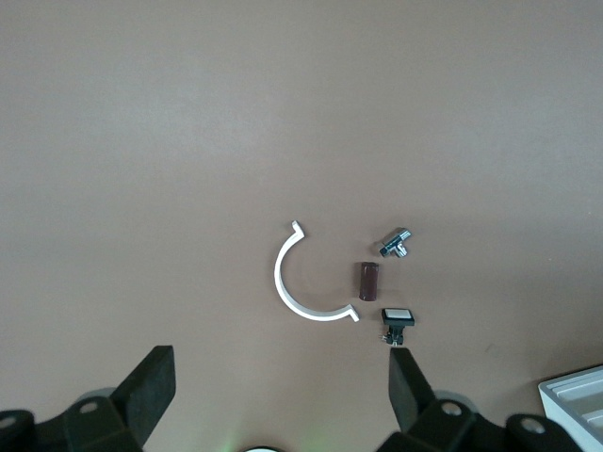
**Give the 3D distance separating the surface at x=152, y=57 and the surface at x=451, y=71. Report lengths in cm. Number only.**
47.2

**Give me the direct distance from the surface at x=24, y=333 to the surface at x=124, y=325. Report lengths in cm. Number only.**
19.2

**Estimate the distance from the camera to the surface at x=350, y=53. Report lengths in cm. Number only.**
56.5

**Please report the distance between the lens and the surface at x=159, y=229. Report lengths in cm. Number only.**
62.6

